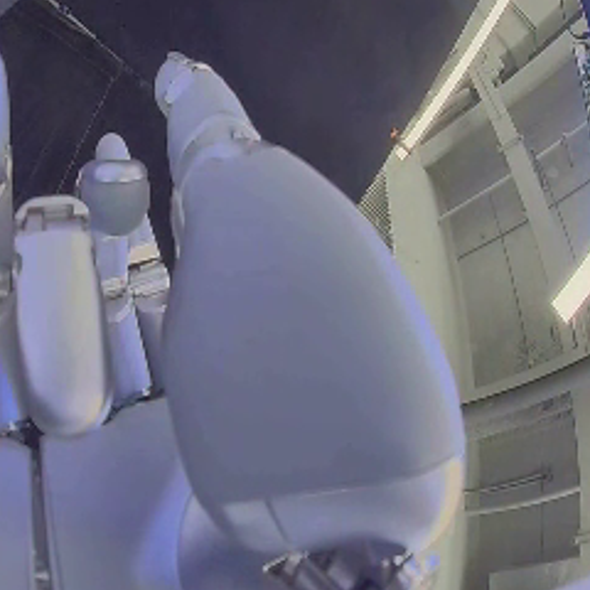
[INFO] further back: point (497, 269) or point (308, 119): point (497, 269)
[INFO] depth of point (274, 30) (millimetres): 844
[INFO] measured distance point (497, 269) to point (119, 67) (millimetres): 2903
